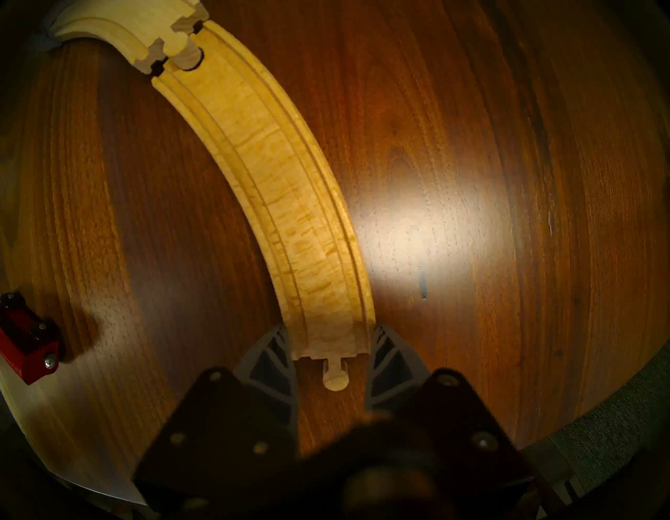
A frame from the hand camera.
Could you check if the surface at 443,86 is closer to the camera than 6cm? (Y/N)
N
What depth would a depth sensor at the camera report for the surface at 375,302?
12cm
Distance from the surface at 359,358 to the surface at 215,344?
7cm
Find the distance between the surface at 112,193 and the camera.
11cm
